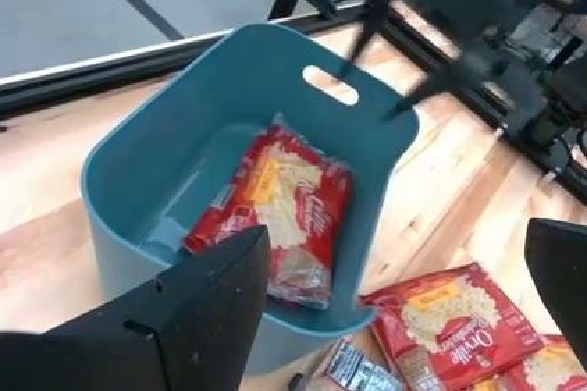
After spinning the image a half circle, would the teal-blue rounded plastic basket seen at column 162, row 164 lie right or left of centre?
right
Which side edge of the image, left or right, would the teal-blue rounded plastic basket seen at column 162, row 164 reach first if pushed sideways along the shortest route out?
left
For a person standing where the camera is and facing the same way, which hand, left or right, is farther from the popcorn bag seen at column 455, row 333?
left
